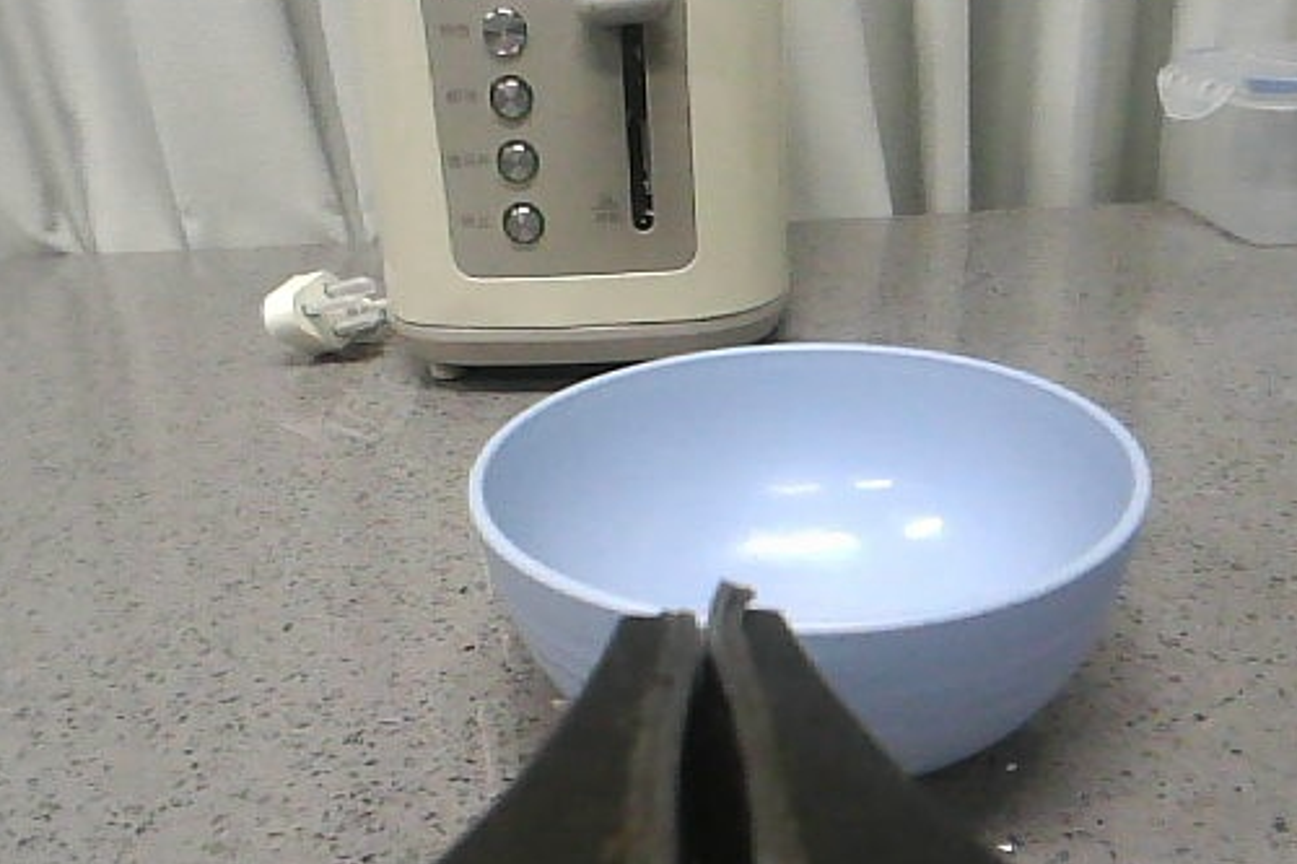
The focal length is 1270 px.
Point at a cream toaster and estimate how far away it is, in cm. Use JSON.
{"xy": [561, 110], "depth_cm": 41.4}
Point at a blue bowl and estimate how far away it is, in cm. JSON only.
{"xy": [810, 540], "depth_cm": 31.3}
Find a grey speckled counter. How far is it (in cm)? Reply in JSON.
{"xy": [99, 665], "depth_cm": 30.4}
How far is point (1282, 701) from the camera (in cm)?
26.6
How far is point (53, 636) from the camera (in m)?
0.316
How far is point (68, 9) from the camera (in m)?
0.648
